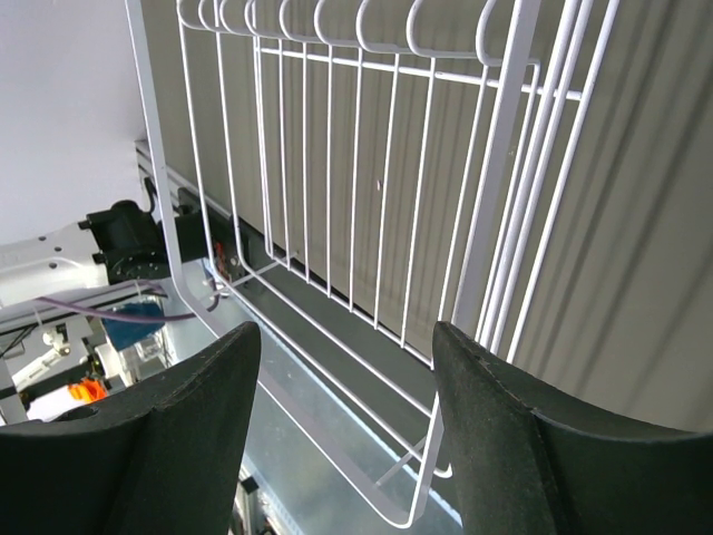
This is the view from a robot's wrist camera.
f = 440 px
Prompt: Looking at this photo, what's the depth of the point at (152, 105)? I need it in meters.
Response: 0.334

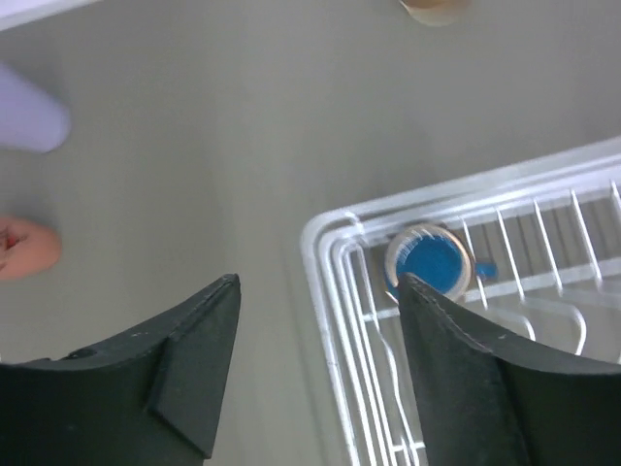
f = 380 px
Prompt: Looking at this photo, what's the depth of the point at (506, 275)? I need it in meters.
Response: 0.334

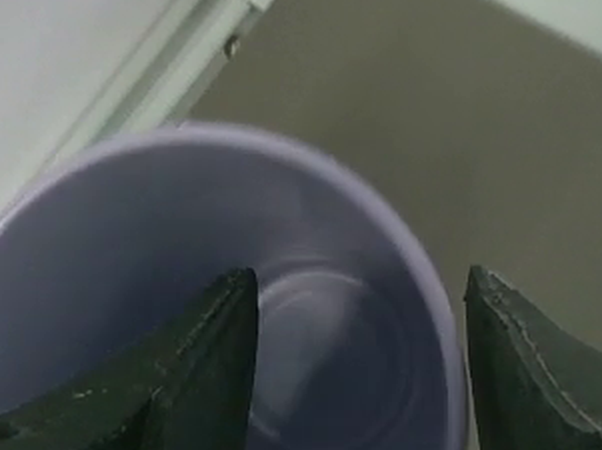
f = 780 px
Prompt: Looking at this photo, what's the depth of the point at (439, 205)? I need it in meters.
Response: 0.256

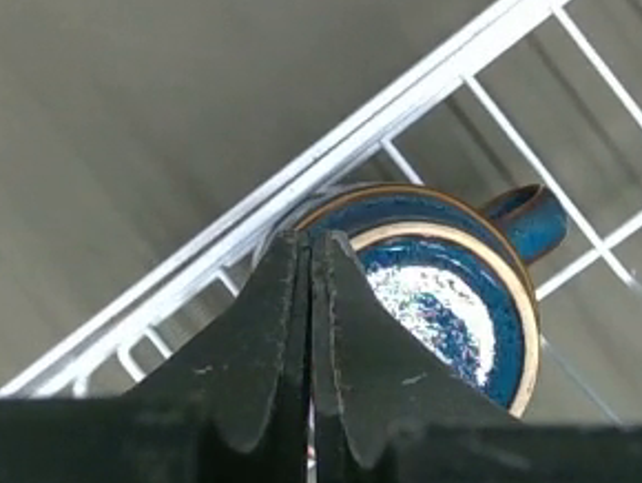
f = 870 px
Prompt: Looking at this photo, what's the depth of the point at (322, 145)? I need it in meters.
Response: 0.264

